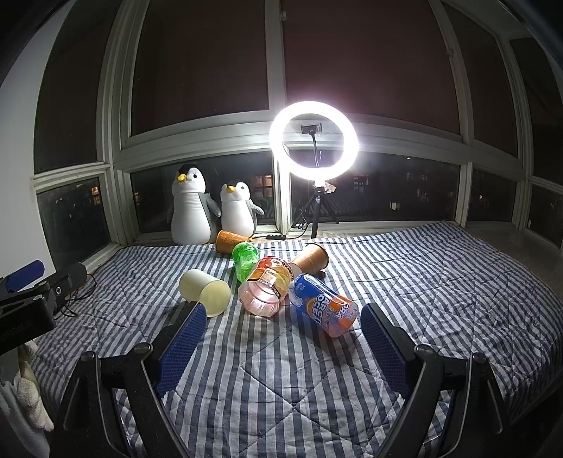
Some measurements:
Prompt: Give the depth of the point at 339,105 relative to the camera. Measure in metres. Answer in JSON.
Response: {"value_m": 0.682}

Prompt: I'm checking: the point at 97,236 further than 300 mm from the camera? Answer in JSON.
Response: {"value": true}

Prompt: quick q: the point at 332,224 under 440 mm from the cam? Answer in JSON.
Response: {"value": false}

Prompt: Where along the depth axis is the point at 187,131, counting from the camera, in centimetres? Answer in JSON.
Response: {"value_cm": 68.0}

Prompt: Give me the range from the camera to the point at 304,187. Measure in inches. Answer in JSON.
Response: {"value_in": 31.6}

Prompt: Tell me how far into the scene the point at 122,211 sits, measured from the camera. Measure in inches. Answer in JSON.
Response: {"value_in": 30.9}

